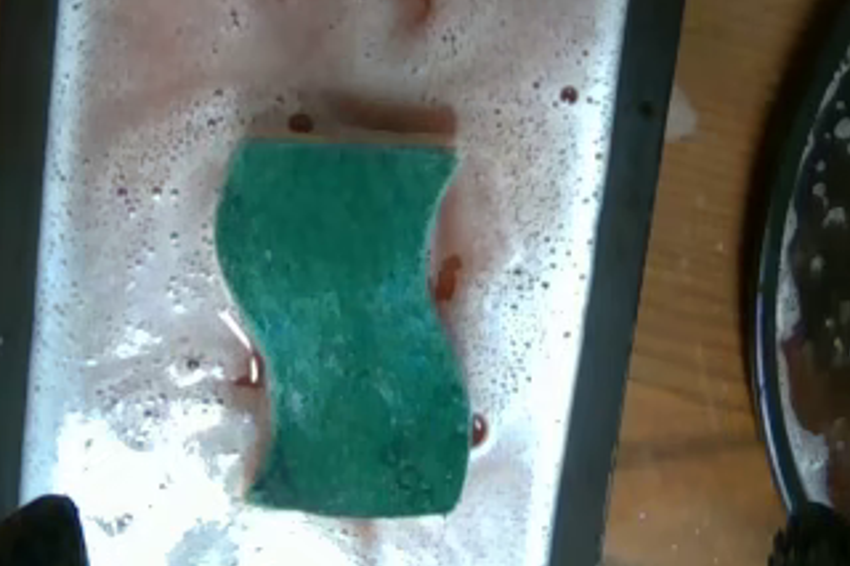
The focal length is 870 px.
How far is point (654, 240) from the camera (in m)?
0.298
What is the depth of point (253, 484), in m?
0.263
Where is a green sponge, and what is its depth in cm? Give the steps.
Location: (328, 203)
Endpoints: (332, 144), (352, 516)
Span in the image = √((352 - 332)² + (516 - 144)²) = 373 px
Real span ≈ 11.2 cm
Distance from the camera = focal length × real span / span in the image = 870 × 11.2 / 373 = 26.1 cm
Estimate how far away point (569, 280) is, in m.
0.284
